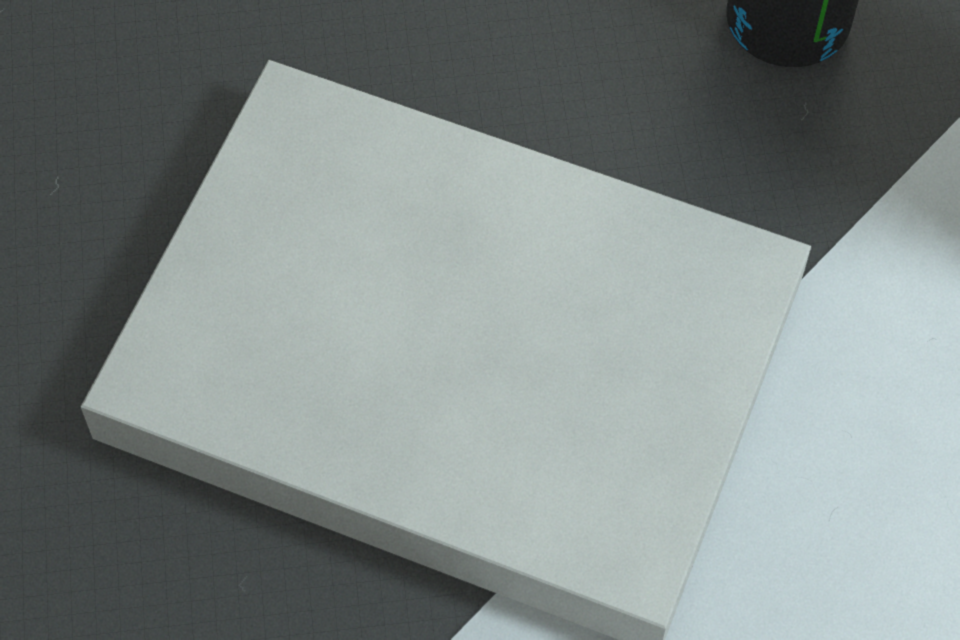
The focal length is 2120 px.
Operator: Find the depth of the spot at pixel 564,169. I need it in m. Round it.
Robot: 0.83 meters
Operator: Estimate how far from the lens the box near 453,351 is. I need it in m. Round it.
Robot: 0.79 meters
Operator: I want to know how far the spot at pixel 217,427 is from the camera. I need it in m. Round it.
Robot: 0.78 meters
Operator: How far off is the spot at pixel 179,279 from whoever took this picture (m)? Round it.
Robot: 0.81 meters
